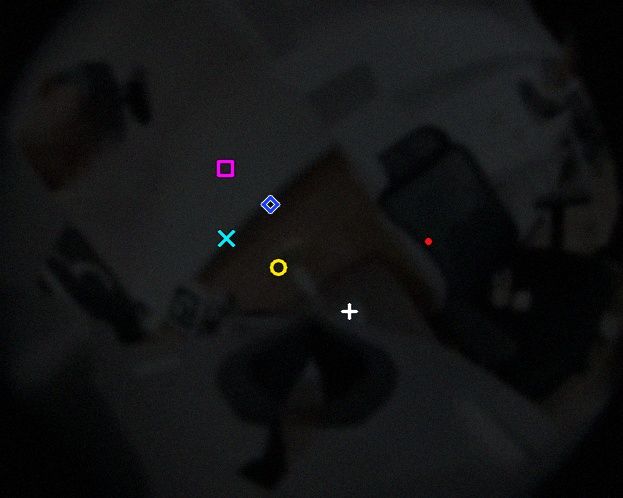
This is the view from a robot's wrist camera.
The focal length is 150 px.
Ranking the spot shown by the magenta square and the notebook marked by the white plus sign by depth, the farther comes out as the spot shown by the magenta square.
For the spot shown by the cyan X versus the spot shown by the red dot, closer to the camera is the spot shown by the red dot.
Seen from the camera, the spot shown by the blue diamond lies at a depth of 1021 millimeters.
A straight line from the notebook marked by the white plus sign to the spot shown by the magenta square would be 1207 millimeters long.
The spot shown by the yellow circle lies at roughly 849 millimeters from the camera.
